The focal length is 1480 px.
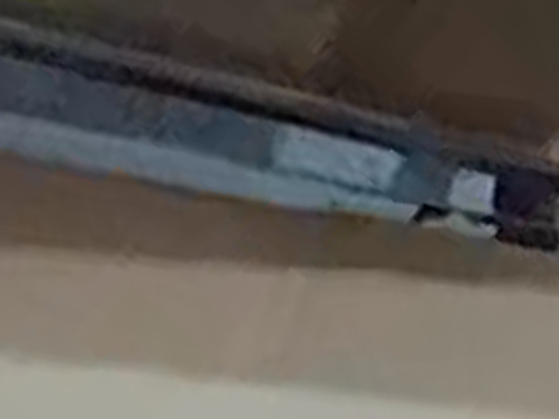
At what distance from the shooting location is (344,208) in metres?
0.760

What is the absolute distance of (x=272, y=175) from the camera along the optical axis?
0.775 metres

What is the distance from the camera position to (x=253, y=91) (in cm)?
81.4

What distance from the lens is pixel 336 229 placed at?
0.731m

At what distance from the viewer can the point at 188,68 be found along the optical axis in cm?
81.7

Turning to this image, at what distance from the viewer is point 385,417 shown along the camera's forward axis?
25.64 inches

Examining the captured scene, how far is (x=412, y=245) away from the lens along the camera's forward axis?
72.7 cm
